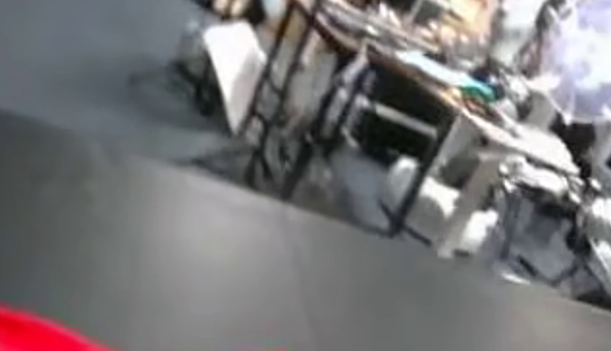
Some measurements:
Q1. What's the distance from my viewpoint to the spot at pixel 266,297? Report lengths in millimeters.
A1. 477 millimeters.

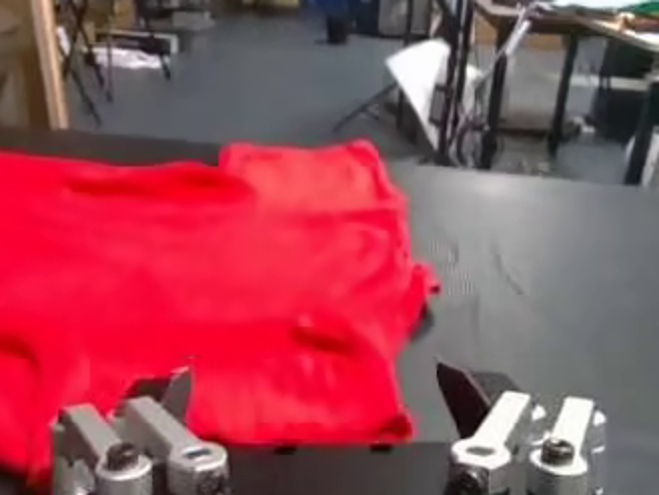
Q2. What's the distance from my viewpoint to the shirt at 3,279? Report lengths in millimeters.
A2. 375 millimeters.

